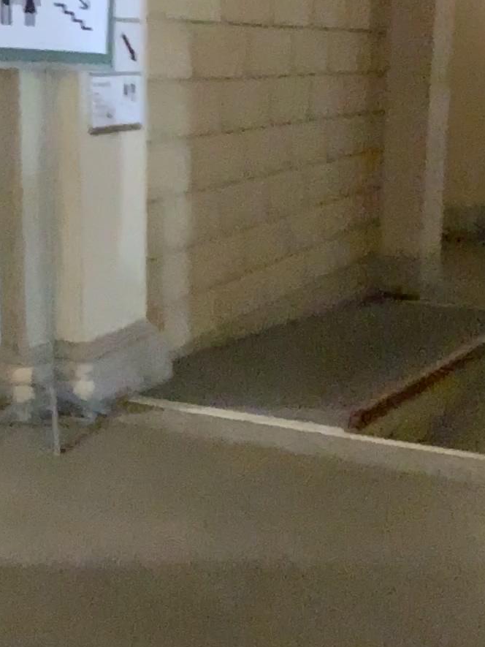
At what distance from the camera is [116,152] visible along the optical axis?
480 centimetres

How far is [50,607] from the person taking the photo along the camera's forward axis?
317 centimetres

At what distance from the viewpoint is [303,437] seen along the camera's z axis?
457 centimetres

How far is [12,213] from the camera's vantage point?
15.5ft

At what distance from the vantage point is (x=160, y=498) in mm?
3974

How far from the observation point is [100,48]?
14.3ft

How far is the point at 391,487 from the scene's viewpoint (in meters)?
4.09

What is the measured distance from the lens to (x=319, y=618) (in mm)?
3161
